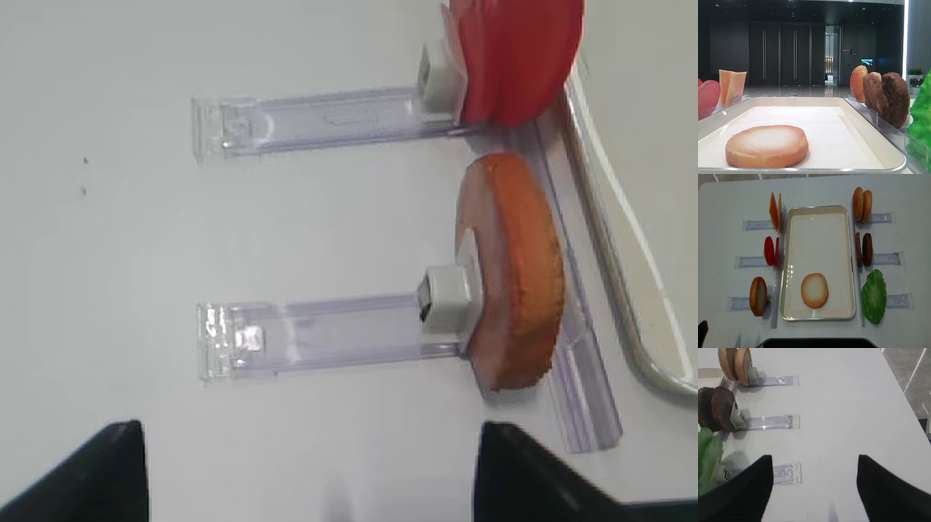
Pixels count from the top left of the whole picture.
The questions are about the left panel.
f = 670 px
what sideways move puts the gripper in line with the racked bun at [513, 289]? Right by 2.9 in
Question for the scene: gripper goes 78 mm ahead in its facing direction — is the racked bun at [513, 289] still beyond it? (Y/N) Y
